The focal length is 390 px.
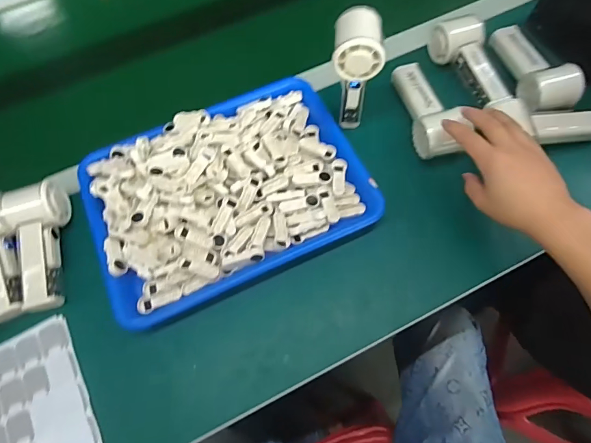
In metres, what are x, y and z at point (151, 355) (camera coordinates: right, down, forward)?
(-0.156, 0.146, 0.426)

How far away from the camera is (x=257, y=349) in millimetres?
437

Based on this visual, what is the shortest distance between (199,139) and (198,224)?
0.371 ft

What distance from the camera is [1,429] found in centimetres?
41.1

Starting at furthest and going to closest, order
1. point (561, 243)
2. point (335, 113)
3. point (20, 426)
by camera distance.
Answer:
point (335, 113)
point (20, 426)
point (561, 243)

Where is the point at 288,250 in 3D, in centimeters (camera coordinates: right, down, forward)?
(-0.9, 3.5, 46.9)

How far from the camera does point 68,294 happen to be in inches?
18.60

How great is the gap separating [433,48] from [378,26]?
18.2cm

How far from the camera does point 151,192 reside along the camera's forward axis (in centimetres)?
46.5

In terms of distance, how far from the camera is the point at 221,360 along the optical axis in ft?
1.410

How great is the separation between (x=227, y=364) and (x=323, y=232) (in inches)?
7.36

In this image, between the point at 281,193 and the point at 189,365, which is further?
the point at 281,193

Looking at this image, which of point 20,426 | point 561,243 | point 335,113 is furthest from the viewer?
point 335,113

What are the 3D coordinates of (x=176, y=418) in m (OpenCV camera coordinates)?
(-0.123, 0.204, 0.407)

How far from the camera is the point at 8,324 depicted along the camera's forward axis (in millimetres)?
465

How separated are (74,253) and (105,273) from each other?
0.066 metres

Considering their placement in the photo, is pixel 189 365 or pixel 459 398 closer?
pixel 189 365

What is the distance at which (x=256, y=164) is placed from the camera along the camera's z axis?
0.502 meters

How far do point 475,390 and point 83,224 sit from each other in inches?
23.29

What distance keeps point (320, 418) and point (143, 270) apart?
54.6 centimetres

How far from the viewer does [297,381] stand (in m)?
0.427

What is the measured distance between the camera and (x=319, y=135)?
54.2 cm
